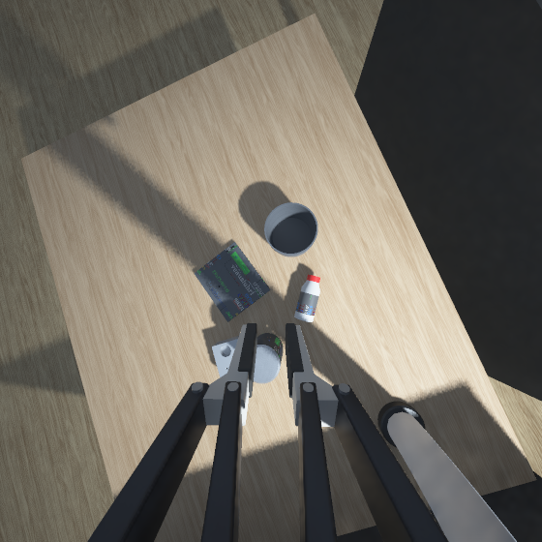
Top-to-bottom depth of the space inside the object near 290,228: 7.4 centimetres
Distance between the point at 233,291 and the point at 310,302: 18.7 centimetres
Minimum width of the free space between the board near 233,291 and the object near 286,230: 6.8 centimetres
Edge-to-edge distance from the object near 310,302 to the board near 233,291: 7.1 centimetres
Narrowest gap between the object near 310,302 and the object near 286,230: 4.8 centimetres
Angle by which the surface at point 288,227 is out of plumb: 90°
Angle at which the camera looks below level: 82°
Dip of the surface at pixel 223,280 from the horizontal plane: 0°
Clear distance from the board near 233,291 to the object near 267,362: 7.1 centimetres
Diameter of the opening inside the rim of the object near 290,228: 10.6 centimetres
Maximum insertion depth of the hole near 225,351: 1.4 centimetres
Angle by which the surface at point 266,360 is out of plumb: 90°
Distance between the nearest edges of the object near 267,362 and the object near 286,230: 18.3 centimetres
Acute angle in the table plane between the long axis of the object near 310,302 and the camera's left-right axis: 75°
